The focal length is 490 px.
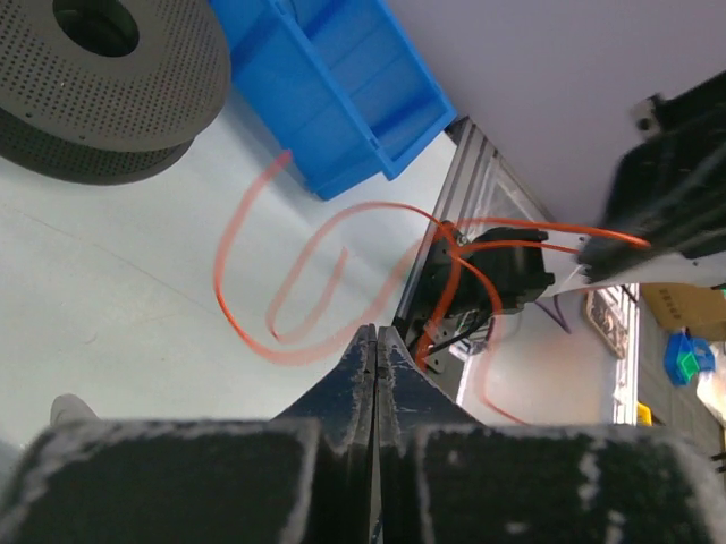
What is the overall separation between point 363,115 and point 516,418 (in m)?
0.443

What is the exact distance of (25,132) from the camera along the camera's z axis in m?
0.328

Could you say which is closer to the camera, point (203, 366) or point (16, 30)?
point (16, 30)

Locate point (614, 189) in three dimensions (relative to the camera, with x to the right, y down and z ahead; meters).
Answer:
(0.110, -0.036, 0.208)

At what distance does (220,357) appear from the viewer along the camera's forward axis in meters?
0.416

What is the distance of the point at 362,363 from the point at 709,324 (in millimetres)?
3798

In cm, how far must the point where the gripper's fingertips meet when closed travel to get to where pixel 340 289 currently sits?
37.0

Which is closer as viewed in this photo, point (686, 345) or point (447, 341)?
point (447, 341)

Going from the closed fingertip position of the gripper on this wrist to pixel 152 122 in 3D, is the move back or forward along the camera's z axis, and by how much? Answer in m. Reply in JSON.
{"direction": "forward", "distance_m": 0.210}

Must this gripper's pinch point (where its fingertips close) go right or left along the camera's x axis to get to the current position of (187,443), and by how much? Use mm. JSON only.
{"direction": "left", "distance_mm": 16}

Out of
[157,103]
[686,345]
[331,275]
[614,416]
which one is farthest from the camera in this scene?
[686,345]

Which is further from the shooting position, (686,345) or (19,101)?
(686,345)

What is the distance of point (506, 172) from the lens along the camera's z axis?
2.600 ft

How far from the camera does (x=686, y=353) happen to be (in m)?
3.081

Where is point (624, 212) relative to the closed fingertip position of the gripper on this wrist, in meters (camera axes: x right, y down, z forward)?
(0.103, -0.044, 0.045)

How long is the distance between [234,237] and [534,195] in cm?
56.8

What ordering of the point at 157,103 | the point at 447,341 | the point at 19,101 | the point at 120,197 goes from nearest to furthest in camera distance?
the point at 19,101 → the point at 157,103 → the point at 120,197 → the point at 447,341

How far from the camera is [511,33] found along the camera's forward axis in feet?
2.082

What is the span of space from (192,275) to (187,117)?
12.9cm

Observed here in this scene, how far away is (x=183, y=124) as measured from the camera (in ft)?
1.228

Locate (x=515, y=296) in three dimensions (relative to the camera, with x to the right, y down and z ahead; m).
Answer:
(0.158, 0.025, 0.497)

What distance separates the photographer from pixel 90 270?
0.371 meters

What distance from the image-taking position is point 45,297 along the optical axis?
0.348m

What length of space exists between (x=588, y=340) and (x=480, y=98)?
45.1 cm

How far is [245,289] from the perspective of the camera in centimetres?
44.8

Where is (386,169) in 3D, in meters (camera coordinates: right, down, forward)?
(0.022, -0.094, 0.445)

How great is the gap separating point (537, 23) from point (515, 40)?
34mm
